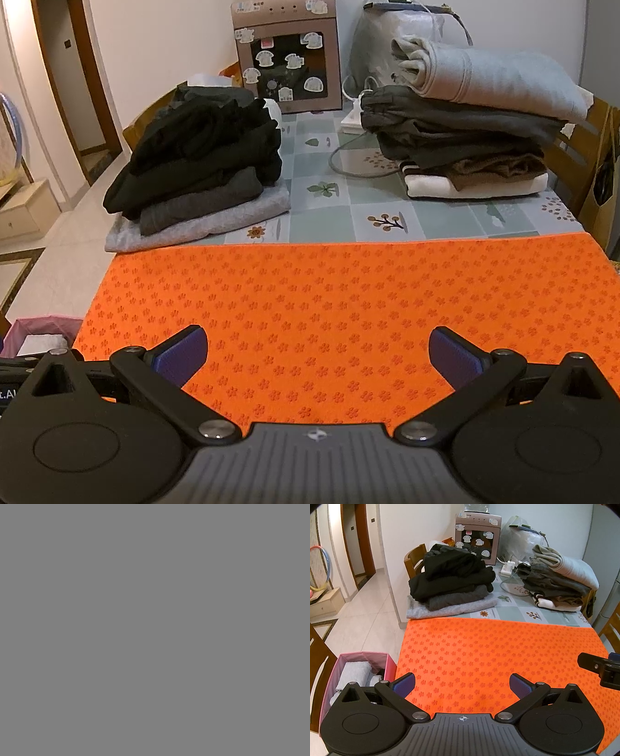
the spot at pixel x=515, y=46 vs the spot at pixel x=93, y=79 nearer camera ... The spot at pixel x=515, y=46.
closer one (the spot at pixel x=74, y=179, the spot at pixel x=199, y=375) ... The spot at pixel x=199, y=375.
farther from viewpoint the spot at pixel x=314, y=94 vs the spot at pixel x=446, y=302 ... The spot at pixel x=314, y=94.
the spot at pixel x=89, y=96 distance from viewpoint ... 2.799 m.
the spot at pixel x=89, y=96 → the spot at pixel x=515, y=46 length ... 3.725 m.
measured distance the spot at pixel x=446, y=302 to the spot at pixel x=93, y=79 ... 3.786 m.
